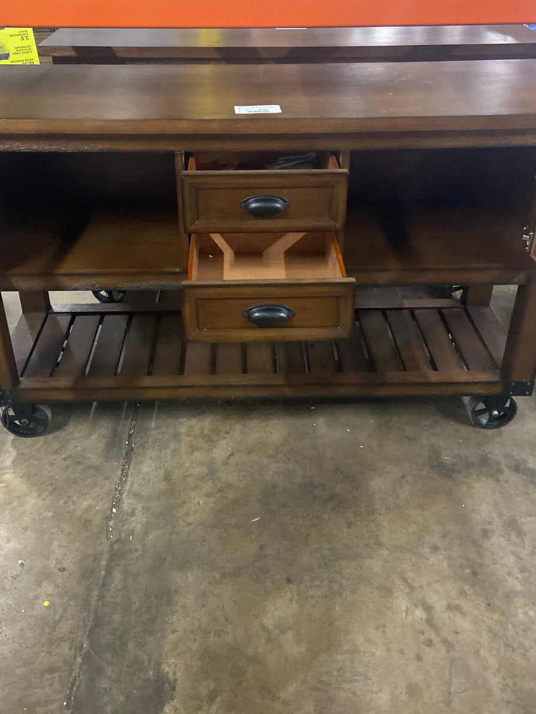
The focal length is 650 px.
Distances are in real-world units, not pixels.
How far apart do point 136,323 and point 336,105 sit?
1038mm

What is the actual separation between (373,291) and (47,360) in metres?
1.18

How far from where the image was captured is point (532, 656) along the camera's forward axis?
1432mm

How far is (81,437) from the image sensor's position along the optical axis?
193cm

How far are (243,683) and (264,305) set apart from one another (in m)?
0.80

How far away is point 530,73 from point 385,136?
1.74 ft

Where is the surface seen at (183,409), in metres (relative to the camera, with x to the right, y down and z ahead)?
(-0.26, 0.16, 2.03)

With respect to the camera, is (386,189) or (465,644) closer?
(465,644)

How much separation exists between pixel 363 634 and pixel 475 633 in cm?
24

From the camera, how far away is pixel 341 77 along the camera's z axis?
1.65 metres

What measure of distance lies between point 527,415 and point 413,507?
1.84ft

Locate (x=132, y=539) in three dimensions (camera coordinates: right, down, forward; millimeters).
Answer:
(-339, 452, 1645)

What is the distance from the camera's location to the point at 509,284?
1.72m

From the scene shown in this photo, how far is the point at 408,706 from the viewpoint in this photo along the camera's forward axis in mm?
1345

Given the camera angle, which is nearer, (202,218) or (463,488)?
(202,218)

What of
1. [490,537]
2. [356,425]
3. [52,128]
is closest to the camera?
[52,128]

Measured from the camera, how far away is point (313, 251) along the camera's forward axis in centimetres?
176

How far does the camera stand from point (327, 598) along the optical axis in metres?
1.53

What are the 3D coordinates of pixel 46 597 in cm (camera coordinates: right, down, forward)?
(-51, 55, 151)

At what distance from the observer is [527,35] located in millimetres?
1982

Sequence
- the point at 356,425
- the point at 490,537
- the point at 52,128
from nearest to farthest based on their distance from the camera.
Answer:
the point at 52,128
the point at 490,537
the point at 356,425

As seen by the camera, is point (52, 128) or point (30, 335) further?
point (30, 335)

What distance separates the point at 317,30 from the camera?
2.04 meters
